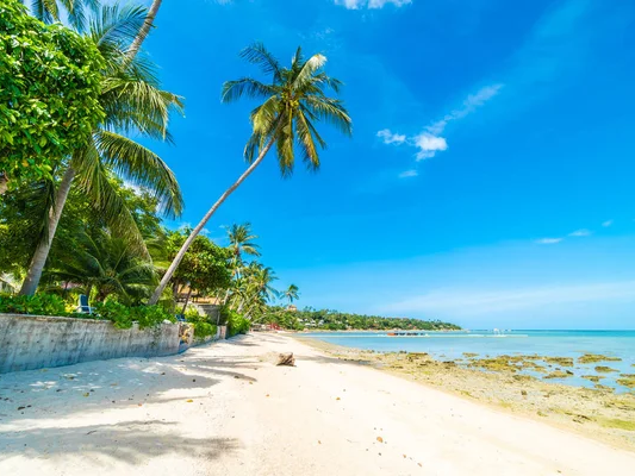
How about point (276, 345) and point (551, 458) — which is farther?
point (276, 345)

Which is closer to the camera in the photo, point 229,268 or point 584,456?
point 584,456

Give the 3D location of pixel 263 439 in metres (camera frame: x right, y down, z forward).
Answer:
(-0.61, 2.30, 3.60)

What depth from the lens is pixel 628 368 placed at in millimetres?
17501

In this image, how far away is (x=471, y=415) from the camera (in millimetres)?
6471

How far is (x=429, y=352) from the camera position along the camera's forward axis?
1132 inches

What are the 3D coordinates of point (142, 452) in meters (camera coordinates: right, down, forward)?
(-1.54, 1.90, 2.82)

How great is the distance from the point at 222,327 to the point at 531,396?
16.8 m

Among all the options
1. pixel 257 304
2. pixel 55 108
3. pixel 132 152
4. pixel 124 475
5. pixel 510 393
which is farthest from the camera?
pixel 257 304

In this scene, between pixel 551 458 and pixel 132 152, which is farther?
pixel 132 152

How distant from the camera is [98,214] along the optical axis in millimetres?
9444

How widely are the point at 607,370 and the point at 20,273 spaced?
93.7 feet

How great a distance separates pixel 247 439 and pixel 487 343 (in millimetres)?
54162

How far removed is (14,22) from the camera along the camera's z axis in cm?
404

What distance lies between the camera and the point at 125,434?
3.16 m

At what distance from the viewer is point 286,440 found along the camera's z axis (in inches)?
144

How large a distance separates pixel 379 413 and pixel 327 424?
1499mm

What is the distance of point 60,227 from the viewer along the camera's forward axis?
11.0 meters

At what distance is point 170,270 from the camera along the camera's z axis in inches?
435

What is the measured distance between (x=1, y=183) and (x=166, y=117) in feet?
11.8

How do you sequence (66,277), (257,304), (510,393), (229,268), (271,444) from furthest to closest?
(257,304) → (229,268) → (66,277) → (510,393) → (271,444)

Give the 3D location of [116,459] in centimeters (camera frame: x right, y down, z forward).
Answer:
(-165, 183, 263)

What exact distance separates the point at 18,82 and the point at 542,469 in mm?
7941
